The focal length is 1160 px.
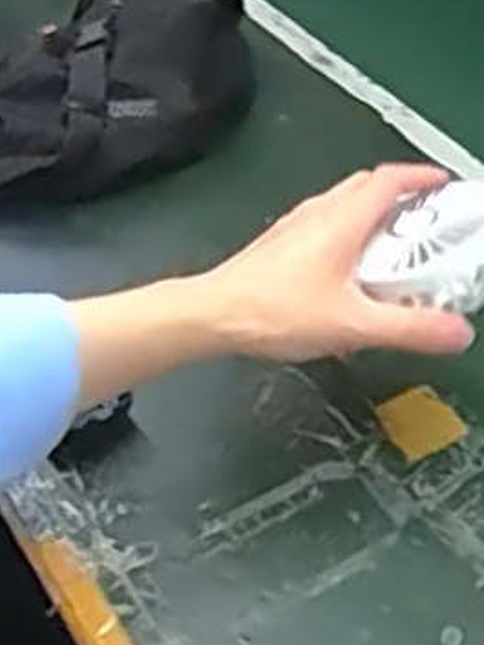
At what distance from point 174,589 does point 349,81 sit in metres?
0.50

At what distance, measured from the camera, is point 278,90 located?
0.92 m

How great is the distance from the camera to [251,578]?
59.2cm

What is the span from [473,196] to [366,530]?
18.4cm

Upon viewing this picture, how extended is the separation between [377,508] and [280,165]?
12.82 inches

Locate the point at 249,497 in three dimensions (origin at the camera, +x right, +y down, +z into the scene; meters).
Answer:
(0.004, 0.095, 0.630)

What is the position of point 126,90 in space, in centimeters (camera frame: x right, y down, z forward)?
(-8.0, -16.1, 81.5)

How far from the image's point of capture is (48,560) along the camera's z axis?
0.60m

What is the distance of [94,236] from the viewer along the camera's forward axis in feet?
2.59

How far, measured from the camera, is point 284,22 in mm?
1002

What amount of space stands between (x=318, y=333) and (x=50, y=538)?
18.4 centimetres

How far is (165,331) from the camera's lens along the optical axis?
1.786 ft

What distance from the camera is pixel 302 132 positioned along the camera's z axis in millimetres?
882

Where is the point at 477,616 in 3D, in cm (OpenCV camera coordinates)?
(11.7, 14.6, 57.4)

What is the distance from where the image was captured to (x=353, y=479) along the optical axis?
63.7 cm

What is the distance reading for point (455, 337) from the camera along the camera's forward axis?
56.7 centimetres
